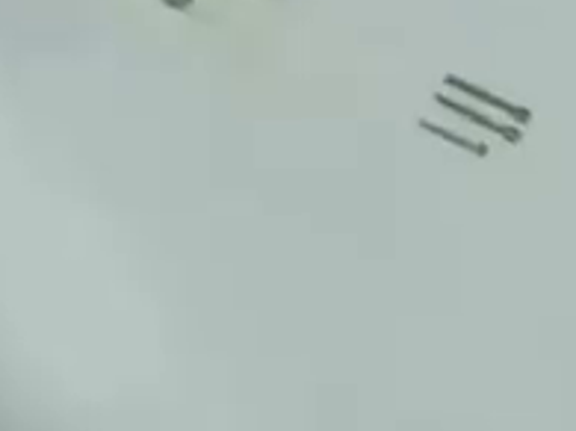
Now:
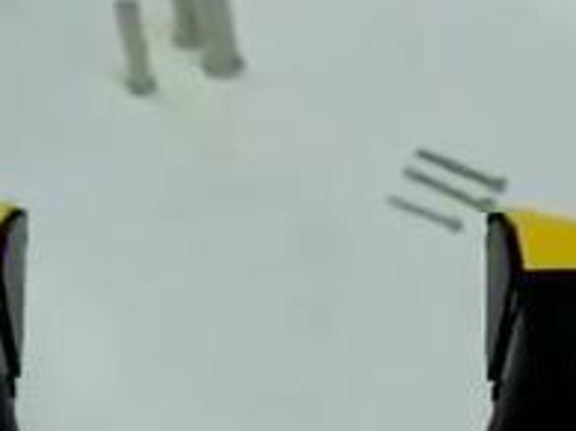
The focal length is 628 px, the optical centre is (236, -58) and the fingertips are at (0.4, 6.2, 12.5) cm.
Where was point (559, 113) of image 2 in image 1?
out of view
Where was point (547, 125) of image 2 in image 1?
[574, 63]
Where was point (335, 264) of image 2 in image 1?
[364, 181]
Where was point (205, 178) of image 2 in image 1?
[238, 90]
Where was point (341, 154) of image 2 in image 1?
[373, 76]
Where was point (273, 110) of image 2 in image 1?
[307, 27]
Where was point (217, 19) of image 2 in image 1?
out of view
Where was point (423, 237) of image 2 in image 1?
[452, 162]
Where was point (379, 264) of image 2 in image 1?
[407, 184]
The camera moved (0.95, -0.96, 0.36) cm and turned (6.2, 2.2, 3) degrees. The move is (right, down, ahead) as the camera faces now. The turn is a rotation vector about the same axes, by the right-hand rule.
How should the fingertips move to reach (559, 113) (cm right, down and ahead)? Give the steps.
Same point in image 1: out of view, so can't triangulate
Depth by eye: about 31.6 cm
Right of the camera: about 18.4 cm
Down from the camera: about 9.8 cm
Offset = (right, down, depth) - fingertips = (18.4, 9.8, 31.6) - (0.4, 6.2, 12.5) = (18.0, 3.6, 19.1) cm
Is that point where the fingertips would close? no
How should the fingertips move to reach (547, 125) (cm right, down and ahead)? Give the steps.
Same point in image 1: (574, 63)
Lens distortion: too large to triangulate
Depth by eye: about 30.9 cm
Right of the camera: about 17.3 cm
Down from the camera: about 10.2 cm
Offset = (right, down, depth) - fingertips = (17.3, 10.2, 30.9) - (0.4, 6.2, 12.5) = (16.9, 4.0, 18.4) cm
Is that point where the fingertips would close? no
